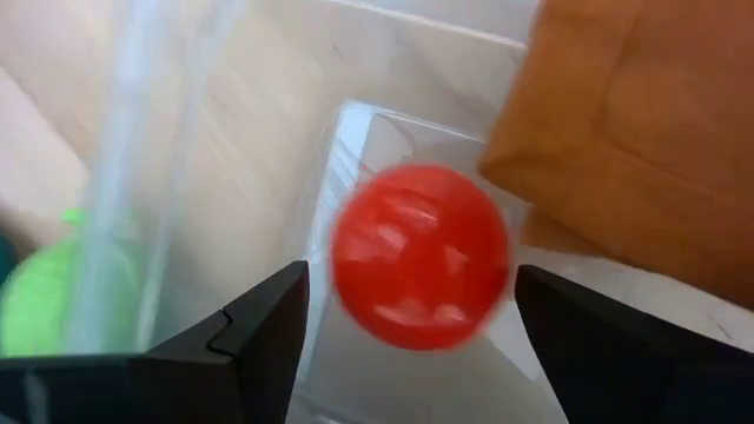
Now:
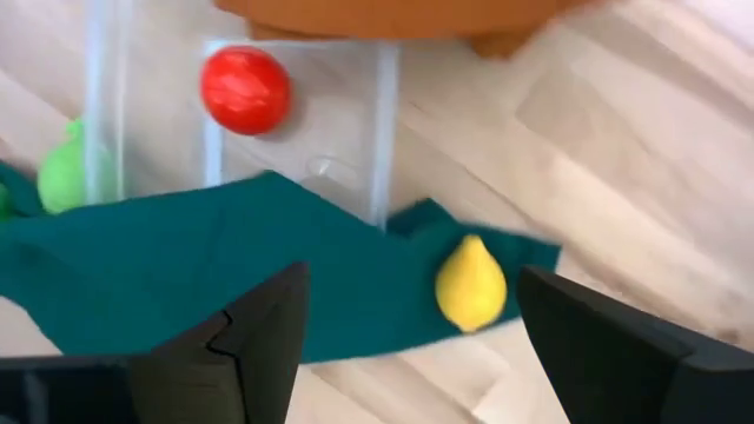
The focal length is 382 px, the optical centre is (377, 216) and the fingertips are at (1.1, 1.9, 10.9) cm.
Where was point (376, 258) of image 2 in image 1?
out of view
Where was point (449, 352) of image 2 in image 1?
out of view
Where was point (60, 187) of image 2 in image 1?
[40, 325]
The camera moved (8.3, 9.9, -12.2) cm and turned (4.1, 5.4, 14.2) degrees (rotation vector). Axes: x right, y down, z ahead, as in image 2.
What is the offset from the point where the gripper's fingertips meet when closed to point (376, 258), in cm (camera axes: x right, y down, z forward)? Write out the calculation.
Same point in image 1: out of view, so can't triangulate
Estimated depth ~ 21.1 cm
Right of the camera = (x - centre x) * depth / focal length = (376 - 377) * 21.1 / 382 = -0.1 cm
Down from the camera = (y - centre y) * depth / focal length = (258 - 216) * 21.1 / 382 = 2.3 cm
Offset = (right, down, depth) - fingertips = (-0.1, 2.3, 21.1) - (1.1, 1.9, 10.9) = (-1.2, 0.4, 10.2) cm
Between the fingers? no
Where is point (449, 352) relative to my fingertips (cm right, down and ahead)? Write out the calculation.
Same point in image 1: out of view, so can't triangulate
Estimated depth ~ 27.8 cm
Right of the camera = (x - centre x) * depth / focal length = (449 - 377) * 27.8 / 382 = 5.2 cm
Down from the camera = (y - centre y) * depth / focal length = (352 - 216) * 27.8 / 382 = 9.9 cm
Offset = (right, down, depth) - fingertips = (5.2, 9.9, 27.8) - (1.1, 1.9, 10.9) = (4.1, 8.0, 16.9) cm
Between the fingers? no
